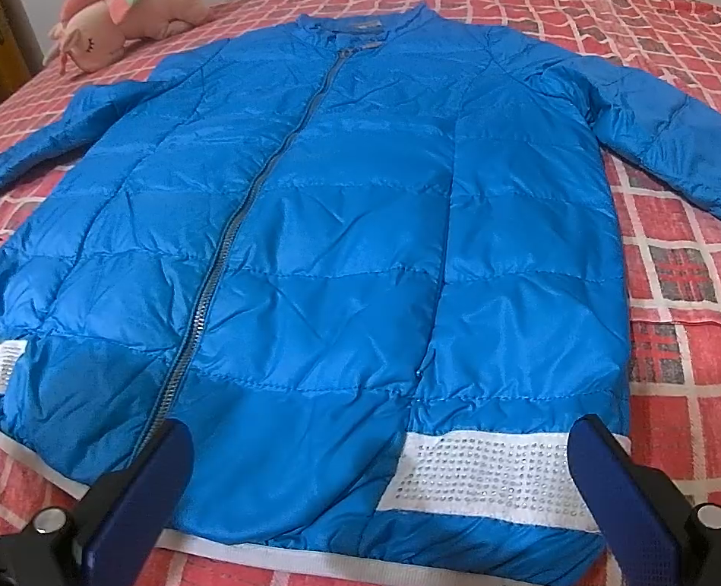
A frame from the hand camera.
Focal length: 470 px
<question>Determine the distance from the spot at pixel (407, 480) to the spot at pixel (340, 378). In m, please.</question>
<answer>0.056</answer>
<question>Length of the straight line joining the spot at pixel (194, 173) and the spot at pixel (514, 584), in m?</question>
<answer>0.321</answer>
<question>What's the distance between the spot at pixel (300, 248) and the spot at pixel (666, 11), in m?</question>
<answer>0.766</answer>
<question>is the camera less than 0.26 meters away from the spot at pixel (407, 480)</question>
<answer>Yep.</answer>
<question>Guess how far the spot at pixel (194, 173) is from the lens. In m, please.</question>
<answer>0.323</answer>
